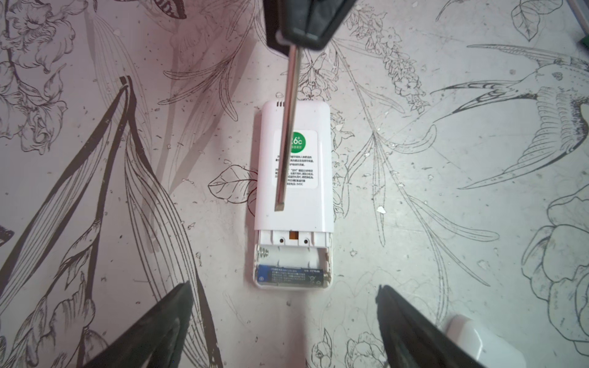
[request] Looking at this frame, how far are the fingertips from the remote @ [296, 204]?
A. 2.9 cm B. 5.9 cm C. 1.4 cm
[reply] B
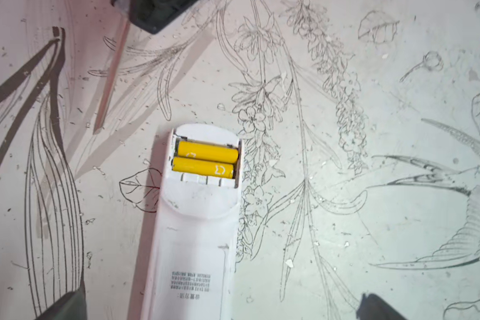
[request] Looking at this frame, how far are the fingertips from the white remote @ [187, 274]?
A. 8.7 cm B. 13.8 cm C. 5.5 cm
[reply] A
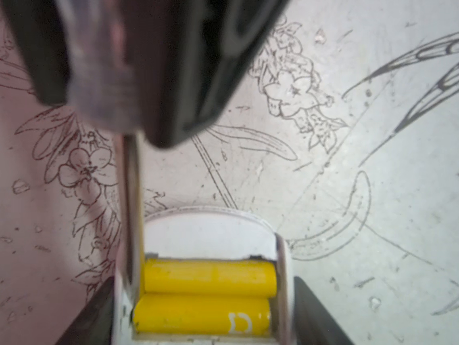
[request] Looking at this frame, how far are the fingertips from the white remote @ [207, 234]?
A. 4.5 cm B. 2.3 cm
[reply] B
